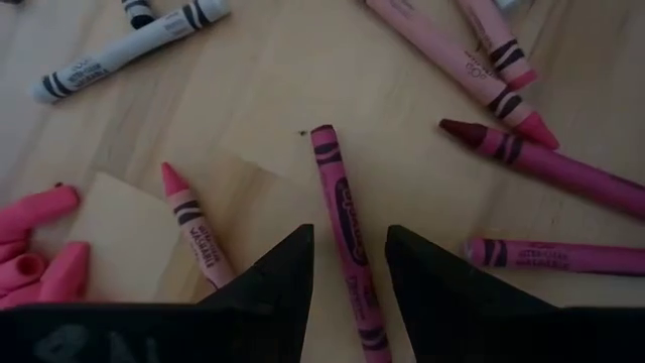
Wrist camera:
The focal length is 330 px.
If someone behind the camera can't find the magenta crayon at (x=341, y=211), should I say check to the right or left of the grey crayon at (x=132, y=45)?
Right.

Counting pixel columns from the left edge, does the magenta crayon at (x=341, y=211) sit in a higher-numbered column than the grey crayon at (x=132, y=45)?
Yes.

